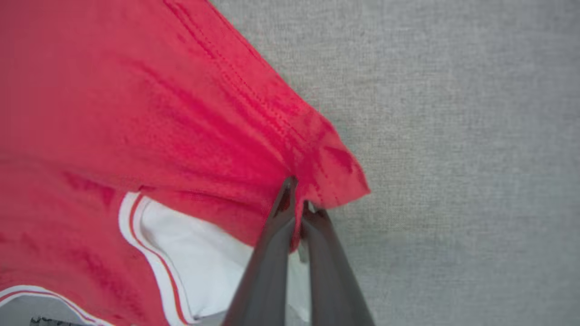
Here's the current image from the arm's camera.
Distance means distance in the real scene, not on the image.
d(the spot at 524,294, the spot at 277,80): 0.194 m.
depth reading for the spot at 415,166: 0.116 m.
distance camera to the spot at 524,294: 0.127 m.
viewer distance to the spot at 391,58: 0.107 m.
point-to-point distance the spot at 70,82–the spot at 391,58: 0.172 m.
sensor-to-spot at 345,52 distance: 0.108 m.
